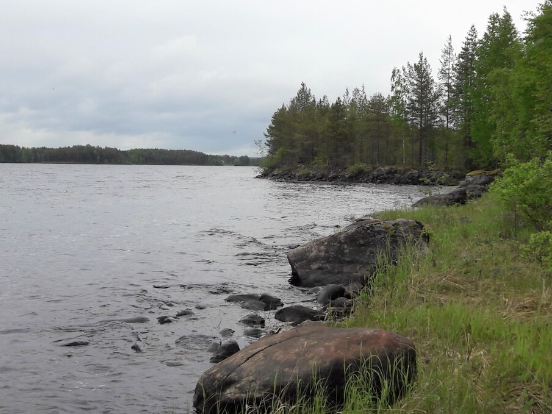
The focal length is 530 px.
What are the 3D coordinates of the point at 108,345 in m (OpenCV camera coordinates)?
(-2.62, 2.18, 8.61)

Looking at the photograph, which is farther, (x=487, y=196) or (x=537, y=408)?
(x=487, y=196)

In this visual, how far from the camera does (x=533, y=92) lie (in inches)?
974

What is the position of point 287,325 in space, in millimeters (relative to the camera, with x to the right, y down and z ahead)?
(212, 2060, 9341)

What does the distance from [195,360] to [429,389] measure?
4018mm

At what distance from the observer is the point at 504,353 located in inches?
208

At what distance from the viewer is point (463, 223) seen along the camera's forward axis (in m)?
15.9

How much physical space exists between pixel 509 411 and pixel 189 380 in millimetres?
4163

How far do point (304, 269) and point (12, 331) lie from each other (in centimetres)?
620

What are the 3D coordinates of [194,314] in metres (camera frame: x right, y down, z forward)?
(-1.53, 2.04, 10.32)

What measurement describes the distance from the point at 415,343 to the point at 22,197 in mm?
37474

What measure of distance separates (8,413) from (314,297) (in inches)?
252

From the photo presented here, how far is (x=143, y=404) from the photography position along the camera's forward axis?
6.52 m

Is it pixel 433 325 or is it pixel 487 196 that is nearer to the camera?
pixel 433 325

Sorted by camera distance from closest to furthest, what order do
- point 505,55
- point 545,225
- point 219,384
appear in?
point 219,384
point 545,225
point 505,55

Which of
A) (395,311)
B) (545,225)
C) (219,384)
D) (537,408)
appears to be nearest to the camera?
(537,408)

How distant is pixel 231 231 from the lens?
22.2 m

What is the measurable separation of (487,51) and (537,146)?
36697 millimetres

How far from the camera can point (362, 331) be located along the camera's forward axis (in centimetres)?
579

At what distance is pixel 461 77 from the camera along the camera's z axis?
6377 centimetres

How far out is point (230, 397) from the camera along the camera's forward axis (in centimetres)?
572

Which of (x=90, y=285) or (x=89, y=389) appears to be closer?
(x=89, y=389)

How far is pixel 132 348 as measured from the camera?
27.6 ft
